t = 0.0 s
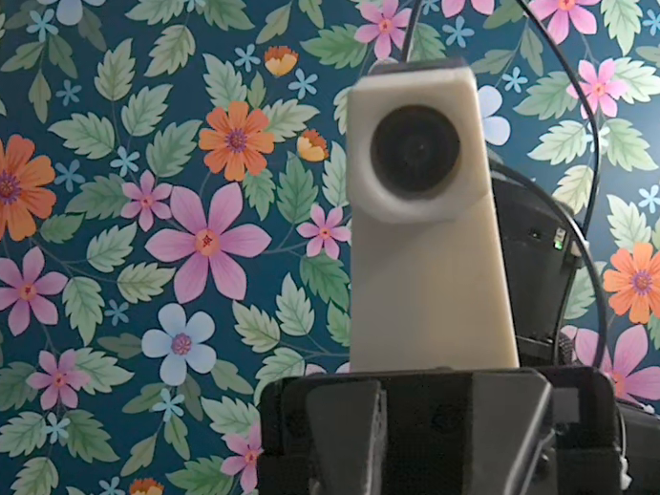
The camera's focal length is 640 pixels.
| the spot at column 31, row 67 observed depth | 83.1 centimetres |
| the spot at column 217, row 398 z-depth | 75.5 centimetres |
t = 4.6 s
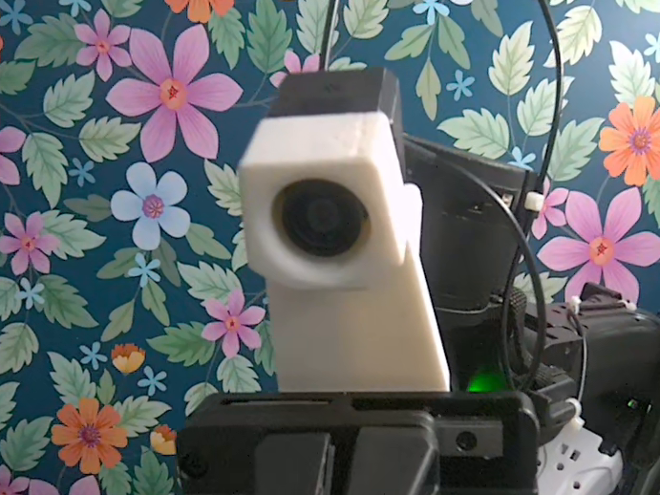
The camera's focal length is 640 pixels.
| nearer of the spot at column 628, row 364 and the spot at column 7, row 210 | the spot at column 628, row 364 |
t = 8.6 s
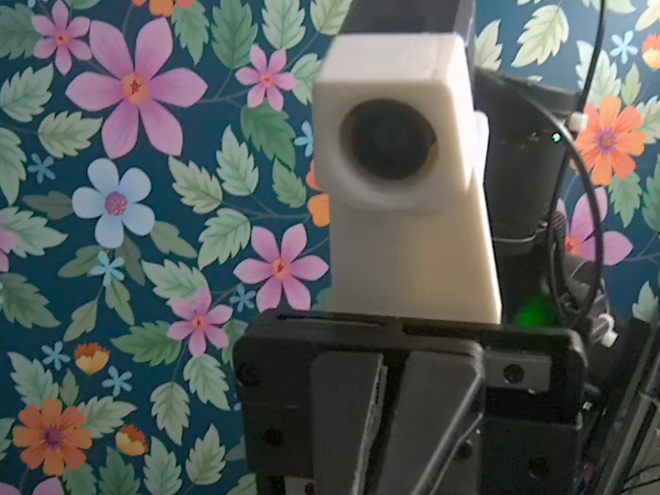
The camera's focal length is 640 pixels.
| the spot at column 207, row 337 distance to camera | 75.1 centimetres |
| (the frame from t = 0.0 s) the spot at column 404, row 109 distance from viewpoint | 16.7 centimetres |
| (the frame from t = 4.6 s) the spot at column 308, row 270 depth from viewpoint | 15.7 centimetres |
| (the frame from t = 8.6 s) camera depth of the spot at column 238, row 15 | 71.4 centimetres |
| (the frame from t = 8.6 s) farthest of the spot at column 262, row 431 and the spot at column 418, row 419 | the spot at column 262, row 431 |
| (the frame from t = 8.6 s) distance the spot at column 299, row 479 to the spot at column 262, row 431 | 2.2 centimetres |
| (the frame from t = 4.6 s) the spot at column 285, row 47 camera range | 72.3 centimetres |
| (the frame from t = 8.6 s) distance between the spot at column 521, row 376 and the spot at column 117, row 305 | 64.1 centimetres |
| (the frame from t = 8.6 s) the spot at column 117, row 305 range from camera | 75.3 centimetres |
